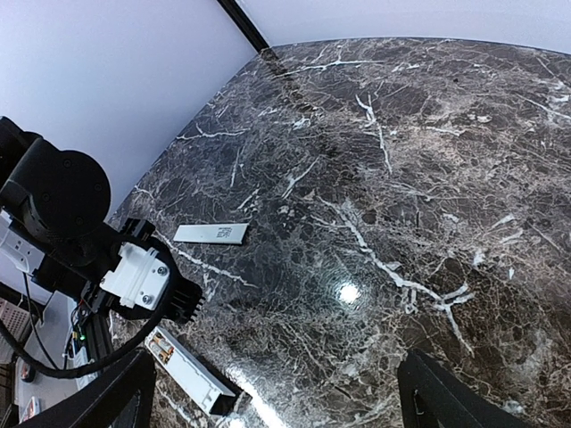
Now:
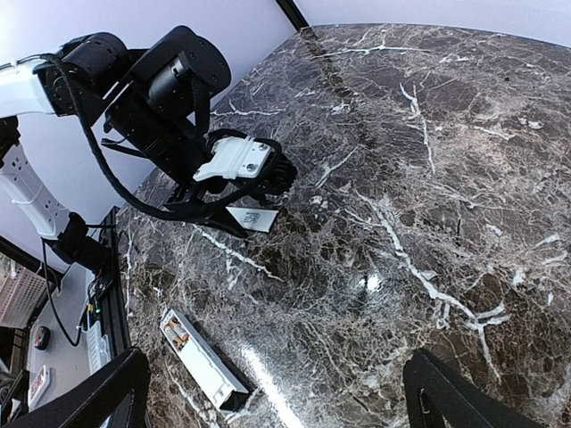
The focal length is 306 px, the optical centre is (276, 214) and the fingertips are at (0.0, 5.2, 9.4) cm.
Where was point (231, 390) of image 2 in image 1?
[218, 394]
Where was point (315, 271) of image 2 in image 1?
[287, 275]
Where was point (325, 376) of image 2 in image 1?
[306, 371]
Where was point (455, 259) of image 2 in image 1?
[417, 248]
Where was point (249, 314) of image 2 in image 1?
[229, 322]
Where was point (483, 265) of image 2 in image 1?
[443, 250]
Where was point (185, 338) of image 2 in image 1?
[170, 351]
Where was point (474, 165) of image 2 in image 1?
[428, 162]
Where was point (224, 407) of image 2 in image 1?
[214, 412]
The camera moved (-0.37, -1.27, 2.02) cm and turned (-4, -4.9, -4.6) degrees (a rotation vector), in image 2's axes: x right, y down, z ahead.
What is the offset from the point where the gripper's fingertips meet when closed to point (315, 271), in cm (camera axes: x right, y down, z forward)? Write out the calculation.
In image 1: (287, 275)
Lens distortion: small
Corrected for the turn = (287, 275) rotated by (4, 4.9, 4.6) degrees = (309, 255)
Disparity in y = 255 - 271 = -16 px
Pixels from centre = 255 - 214 = 41 px
Depth = (focal length * move down - pixels from centre * move ahead) / disparity = (306 * (-1.27) - 41 * 2.02) / (-16) = (-388.62 - 82.82) / (-16) = -471.44 / (-16) = 29.5 cm
Right of the camera = (x - centre x) * depth / focal length = (315 - 276) * 29.5 / 306 = 3.8 cm
Down from the camera = (y - centre y) * depth / focal length = (271 - 214) * 29.5 / 306 = 5.5 cm
Offset = (right, down, depth) - fingertips = (3.8, 5.5, 29.5) - (0.0, 5.2, 9.4) = (3.8, 0.3, 20.1) cm
Is that point where the fingertips would close? no
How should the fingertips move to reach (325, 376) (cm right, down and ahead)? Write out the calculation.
In image 1: (306, 371)
Lens distortion: too large to triangulate
Depth by eye: about 22.5 cm
Right of the camera: about 3.9 cm
Down from the camera: about 13.2 cm
Offset = (right, down, depth) - fingertips = (3.9, 13.2, 22.5) - (0.0, 5.2, 9.4) = (3.9, 8.0, 13.1) cm
Is that point where the fingertips would close? no
